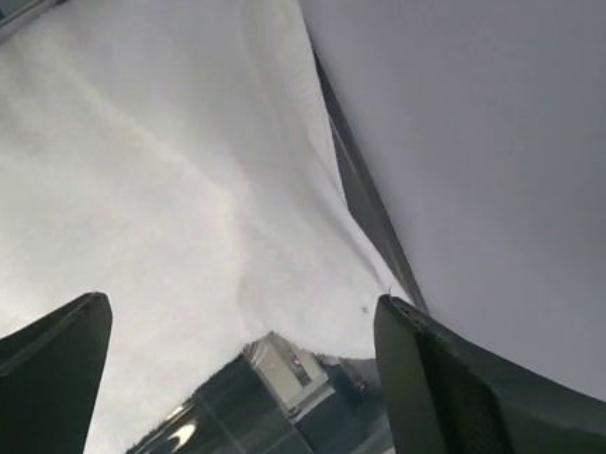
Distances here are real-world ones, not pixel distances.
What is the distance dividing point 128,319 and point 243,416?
0.141 meters

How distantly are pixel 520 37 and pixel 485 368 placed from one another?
0.247 feet

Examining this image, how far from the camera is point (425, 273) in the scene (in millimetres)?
258

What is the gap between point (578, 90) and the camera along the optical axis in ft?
0.414

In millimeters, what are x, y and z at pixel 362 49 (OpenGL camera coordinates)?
(19, 57, -182)

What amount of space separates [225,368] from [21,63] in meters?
0.211

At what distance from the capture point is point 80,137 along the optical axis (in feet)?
0.695

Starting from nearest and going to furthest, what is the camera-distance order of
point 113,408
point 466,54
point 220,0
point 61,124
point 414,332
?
1. point 414,332
2. point 466,54
3. point 220,0
4. point 61,124
5. point 113,408

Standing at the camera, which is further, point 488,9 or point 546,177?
point 546,177

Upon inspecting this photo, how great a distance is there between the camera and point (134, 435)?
274 mm

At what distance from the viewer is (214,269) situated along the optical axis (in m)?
0.254

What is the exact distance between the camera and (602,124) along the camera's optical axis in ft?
0.420

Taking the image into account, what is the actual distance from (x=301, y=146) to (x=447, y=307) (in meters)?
0.107

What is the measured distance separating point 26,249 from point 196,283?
77 millimetres

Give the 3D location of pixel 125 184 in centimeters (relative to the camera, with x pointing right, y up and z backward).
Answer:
(-7.4, 1.8, -22.5)

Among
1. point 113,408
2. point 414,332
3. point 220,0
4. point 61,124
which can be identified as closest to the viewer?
point 414,332

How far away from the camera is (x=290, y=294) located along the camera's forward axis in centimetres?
24.9

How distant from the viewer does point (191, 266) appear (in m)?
0.251

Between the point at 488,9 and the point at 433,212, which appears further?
the point at 433,212

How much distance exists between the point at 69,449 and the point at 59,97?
14.2cm

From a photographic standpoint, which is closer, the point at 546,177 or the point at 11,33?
the point at 546,177

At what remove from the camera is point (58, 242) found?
22.2 centimetres

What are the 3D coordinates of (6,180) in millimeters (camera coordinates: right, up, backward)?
(-117, 18, -206)
